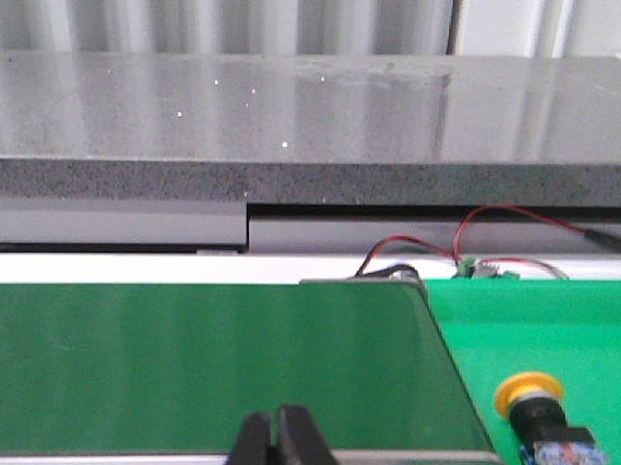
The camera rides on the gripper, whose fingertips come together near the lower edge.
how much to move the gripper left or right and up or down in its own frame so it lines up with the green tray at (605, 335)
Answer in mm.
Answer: 240 mm right / 123 mm down
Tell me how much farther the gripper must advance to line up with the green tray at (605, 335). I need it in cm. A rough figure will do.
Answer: 32 cm
